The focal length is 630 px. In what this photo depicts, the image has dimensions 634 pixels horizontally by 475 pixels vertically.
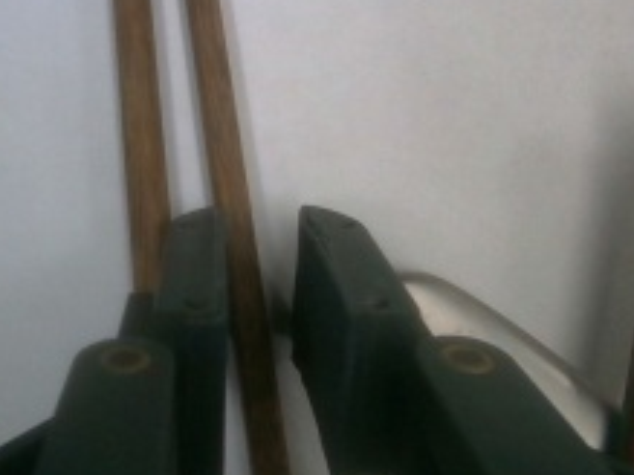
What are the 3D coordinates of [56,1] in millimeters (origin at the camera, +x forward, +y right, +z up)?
(109, -48, 44)

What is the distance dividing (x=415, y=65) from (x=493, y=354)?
0.064m

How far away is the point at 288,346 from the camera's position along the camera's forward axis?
0.332 ft

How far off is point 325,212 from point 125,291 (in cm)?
3.8

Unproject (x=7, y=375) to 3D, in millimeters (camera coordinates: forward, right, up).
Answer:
(105, -55, -25)

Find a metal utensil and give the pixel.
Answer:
(531, 357)

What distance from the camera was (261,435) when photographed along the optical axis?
0.367ft

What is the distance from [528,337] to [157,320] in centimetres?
7.1

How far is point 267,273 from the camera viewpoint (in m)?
0.099

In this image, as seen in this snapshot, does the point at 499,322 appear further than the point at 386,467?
Yes

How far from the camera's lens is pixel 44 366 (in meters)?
0.106

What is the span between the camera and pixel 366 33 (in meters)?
0.118

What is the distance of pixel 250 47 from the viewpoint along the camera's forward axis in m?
0.114

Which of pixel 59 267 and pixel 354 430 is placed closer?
pixel 354 430

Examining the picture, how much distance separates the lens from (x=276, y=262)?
0.106m

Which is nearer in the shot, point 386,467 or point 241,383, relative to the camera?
point 386,467

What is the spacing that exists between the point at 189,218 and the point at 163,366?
1.78 inches

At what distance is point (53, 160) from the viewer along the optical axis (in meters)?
0.108
